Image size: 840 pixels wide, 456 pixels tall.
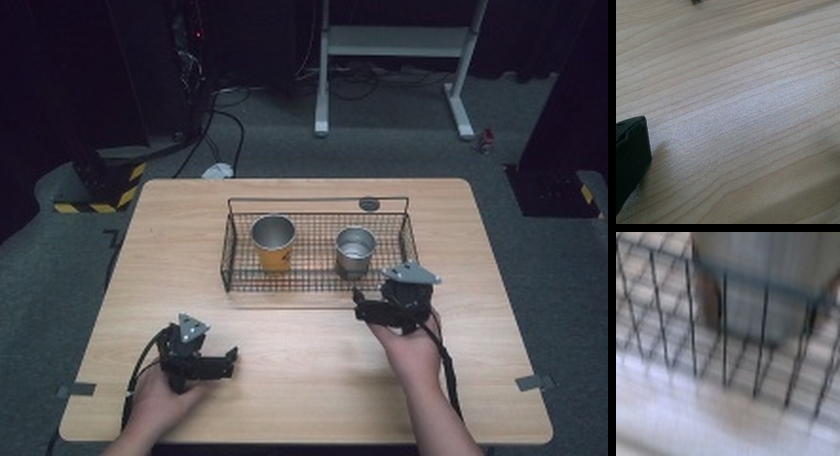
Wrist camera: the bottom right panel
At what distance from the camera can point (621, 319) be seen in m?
0.224

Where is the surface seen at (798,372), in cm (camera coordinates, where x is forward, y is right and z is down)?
(20.5, 3.1, 1.2)

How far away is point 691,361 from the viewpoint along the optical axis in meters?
0.211

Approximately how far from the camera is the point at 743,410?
0.197 meters

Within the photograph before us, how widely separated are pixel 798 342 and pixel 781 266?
0.054m

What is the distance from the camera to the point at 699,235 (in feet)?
0.573

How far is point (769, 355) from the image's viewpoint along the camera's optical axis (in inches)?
8.35

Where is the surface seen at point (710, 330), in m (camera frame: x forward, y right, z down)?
(0.220, -0.009, -0.007)

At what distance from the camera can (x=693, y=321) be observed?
22.2 centimetres

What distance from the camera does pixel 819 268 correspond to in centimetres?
17.6

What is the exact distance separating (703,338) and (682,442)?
2.02 inches

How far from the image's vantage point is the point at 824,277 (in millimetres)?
183

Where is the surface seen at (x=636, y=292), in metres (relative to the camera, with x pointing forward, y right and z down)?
(0.233, -0.047, -0.027)

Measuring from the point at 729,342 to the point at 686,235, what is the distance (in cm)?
7.6

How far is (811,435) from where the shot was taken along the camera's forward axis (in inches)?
7.52
